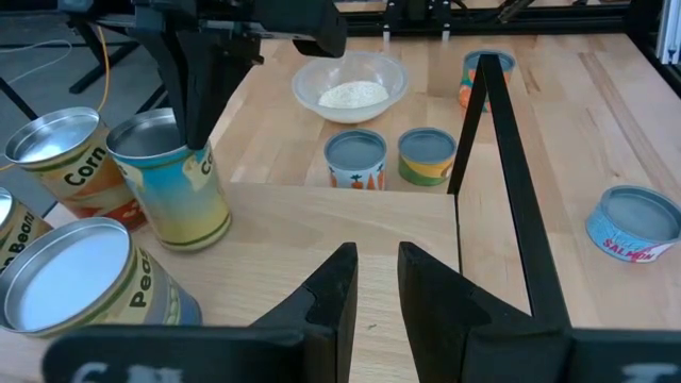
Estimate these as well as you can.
Operator: Along the viewing direction, how far away is the point at 500,302?
Robot: Approximately 7 cm
Operator: what is distance of the point at 401,204 to the camera
Robot: Approximately 31 cm
Operator: Distance from the point at 392,86 to the point at 578,130?
Robot: Approximately 24 cm
